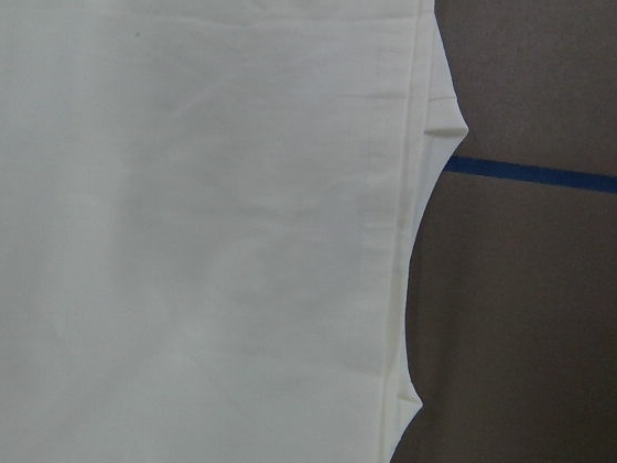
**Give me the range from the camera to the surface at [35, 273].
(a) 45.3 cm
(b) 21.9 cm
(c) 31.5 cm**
c

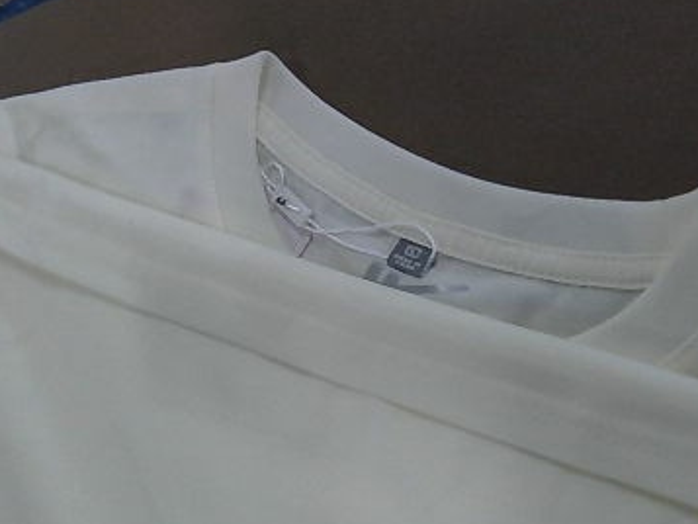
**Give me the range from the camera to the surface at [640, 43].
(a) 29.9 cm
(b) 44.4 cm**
a

